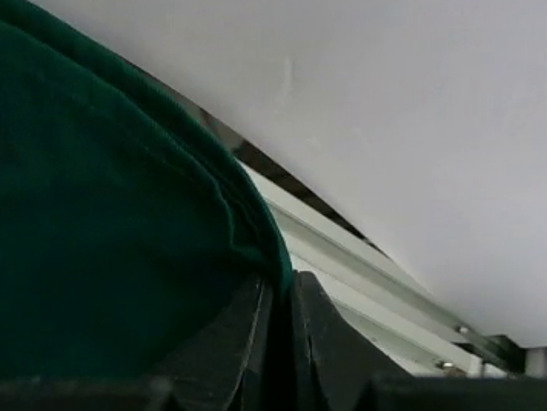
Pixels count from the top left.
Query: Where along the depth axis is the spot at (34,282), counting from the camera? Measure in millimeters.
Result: Somewhere near 185 millimeters.
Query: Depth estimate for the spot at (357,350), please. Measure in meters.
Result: It's roughly 0.091 meters from the lens.
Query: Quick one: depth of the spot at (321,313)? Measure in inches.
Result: Looks like 4.3 inches.
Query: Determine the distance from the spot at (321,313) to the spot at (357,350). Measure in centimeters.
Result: The distance is about 1.9 centimeters.
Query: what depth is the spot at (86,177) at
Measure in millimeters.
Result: Estimated at 186 millimeters.
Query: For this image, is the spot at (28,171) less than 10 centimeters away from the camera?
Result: no
